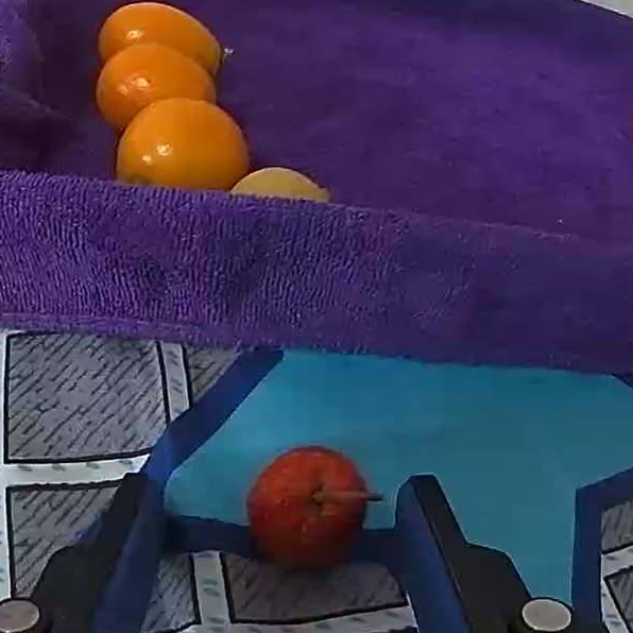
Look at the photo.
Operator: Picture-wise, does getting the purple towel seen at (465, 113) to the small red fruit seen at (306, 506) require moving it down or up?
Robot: down
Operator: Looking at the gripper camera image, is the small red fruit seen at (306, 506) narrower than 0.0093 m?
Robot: nope
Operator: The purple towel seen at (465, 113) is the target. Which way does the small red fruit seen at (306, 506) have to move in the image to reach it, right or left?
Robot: right
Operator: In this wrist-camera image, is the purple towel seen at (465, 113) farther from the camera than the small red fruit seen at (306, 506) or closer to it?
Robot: farther
